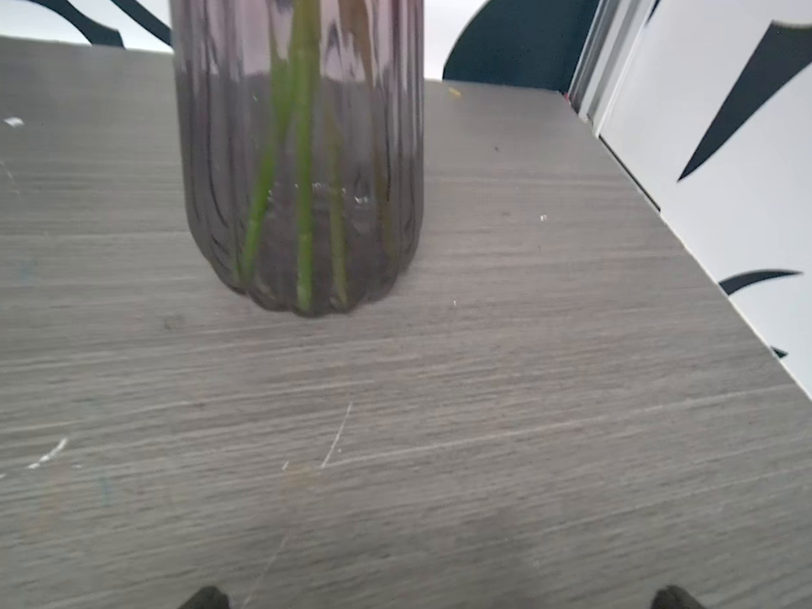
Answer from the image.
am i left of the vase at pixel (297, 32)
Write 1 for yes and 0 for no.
0
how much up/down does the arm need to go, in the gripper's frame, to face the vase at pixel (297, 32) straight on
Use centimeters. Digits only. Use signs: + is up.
11.1
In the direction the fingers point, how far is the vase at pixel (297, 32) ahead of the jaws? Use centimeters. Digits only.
11.1
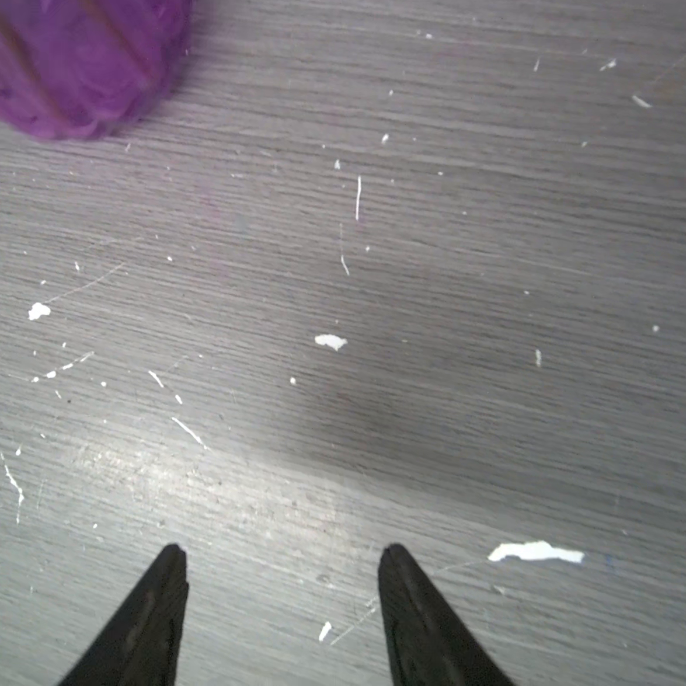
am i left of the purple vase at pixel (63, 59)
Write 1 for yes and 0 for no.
0
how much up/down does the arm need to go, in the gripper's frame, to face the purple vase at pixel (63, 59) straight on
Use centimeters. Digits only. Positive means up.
11.0
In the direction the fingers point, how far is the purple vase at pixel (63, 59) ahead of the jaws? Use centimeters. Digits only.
11.7
